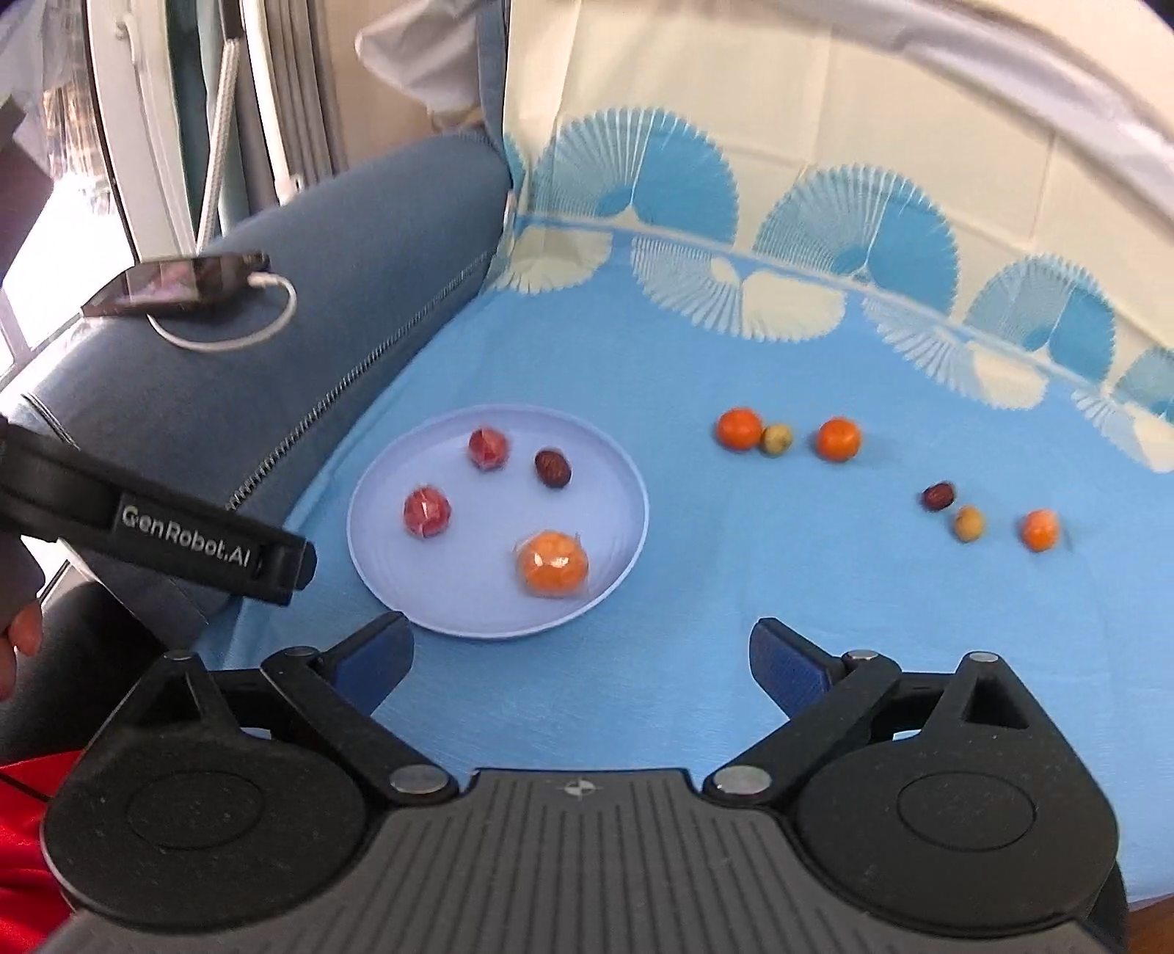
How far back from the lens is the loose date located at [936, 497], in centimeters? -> Close to 38.7 cm.
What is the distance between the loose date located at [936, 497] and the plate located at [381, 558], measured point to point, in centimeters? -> Somewhere around 43.0 cm.
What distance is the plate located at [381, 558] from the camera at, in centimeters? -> Roughly 34.7 cm from the viewpoint.
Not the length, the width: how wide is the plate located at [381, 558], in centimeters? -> It's about 20.2 cm across.
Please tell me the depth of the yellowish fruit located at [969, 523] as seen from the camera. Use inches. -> Its depth is about 14.2 in.
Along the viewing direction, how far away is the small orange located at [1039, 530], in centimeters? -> I'd say 35.1 cm.
